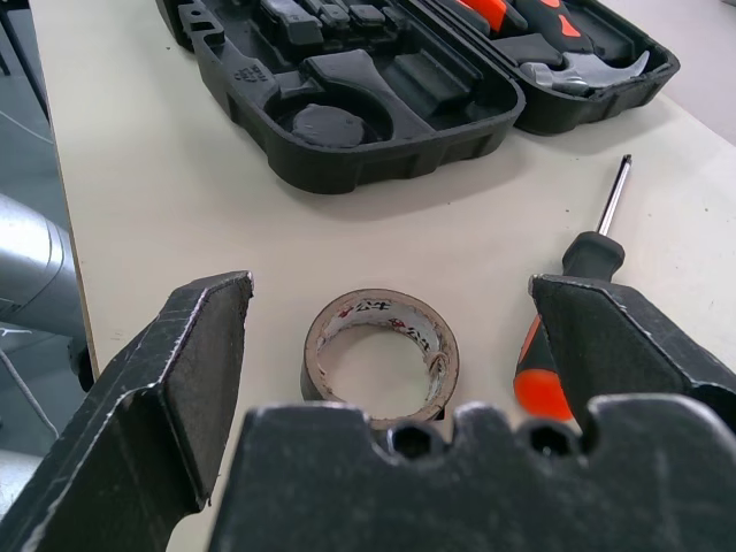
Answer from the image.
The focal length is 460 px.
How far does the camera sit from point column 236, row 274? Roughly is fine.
0.10 m
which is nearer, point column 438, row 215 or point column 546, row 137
point column 438, row 215
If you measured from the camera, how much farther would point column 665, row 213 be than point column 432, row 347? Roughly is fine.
0.08 m
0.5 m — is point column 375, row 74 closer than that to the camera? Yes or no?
yes
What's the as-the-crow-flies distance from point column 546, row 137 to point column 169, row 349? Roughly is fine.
0.27 m
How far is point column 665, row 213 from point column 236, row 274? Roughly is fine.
0.24 m
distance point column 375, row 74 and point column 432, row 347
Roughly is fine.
0.15 m
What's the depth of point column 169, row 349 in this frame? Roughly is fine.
0.06 m
